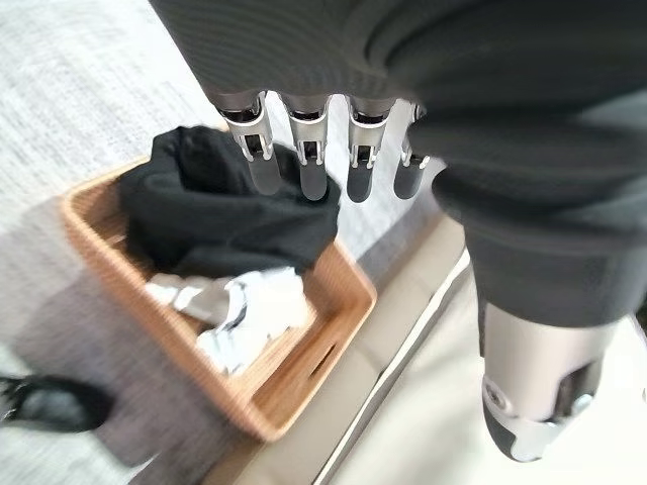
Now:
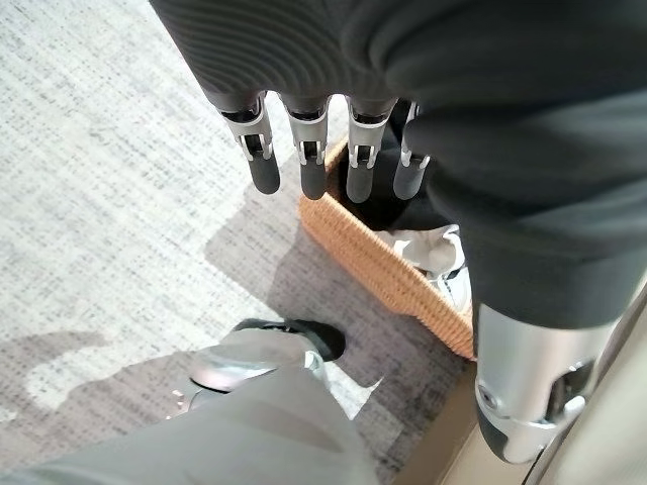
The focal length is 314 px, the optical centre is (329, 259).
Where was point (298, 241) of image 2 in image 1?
[83, 280]
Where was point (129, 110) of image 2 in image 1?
out of view
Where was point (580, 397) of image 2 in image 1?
on the gripper
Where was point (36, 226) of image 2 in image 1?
out of view
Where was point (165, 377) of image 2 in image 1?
out of view
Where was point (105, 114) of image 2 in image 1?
out of view
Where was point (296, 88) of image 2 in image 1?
on the gripper
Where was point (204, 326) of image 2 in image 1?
out of view
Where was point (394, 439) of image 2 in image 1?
out of view
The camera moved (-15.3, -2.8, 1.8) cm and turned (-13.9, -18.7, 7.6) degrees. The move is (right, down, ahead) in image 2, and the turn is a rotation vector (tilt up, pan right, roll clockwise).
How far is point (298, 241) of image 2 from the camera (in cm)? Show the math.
Same point in image 1: (83, 280)
Lens distortion: small
With the camera's turn undone = (83, 280) rotated by (13.9, 18.7, -7.6) degrees = (218, 227)
Shift in x = 218 - 298 = -80 px
Pixels from centre = 218 - 329 = -111 px
Depth = (focal length · move right - pixels from centre · move ahead) / shift = (314 · (-15.3) - (-111) · 1.8) / (-80) = (-4804.2 - (-199.8)) / (-80) = -4604.4 / (-80) = 57.6 cm
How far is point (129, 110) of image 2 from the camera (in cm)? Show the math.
Same point in image 1: out of view, so can't triangulate
Depth by eye ≈ 53.1 cm
